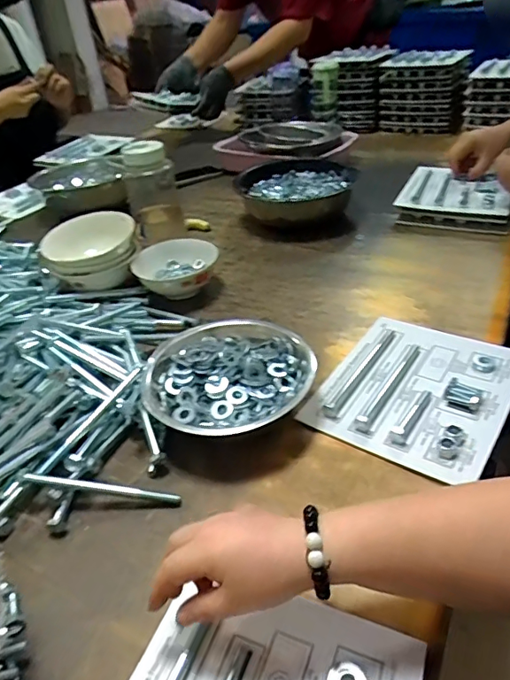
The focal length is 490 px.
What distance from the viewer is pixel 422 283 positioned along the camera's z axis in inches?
29.75

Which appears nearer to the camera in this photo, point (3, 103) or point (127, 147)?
point (127, 147)

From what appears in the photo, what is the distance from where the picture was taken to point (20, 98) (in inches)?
51.69

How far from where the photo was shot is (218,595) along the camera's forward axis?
32.3 centimetres

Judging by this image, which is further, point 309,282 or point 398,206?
point 398,206

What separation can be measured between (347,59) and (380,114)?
10.00 inches

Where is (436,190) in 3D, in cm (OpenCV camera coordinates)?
(35.8, -29.3, 97.2)

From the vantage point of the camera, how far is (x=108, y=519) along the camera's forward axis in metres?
0.471

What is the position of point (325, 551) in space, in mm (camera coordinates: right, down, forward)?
(44, 132, 310)

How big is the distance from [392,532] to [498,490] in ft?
0.248

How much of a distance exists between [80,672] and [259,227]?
0.787 m

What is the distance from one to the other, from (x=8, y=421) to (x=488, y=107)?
1380 millimetres

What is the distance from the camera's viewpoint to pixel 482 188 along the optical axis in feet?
3.125

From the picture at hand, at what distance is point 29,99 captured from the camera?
1.336 m

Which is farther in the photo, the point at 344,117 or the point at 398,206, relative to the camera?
the point at 344,117

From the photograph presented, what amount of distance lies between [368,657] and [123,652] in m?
0.182

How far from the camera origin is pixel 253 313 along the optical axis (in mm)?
726

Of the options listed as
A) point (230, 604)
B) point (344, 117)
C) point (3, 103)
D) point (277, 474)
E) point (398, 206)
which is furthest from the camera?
point (344, 117)

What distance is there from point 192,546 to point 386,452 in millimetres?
238

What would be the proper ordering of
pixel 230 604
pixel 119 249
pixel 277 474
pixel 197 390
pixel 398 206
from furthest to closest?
pixel 398 206 > pixel 119 249 > pixel 197 390 > pixel 277 474 > pixel 230 604

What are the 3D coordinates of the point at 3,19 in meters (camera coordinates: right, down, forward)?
(-0.765, -0.976, 1.508)

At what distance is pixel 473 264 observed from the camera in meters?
0.777

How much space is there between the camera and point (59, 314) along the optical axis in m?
0.727
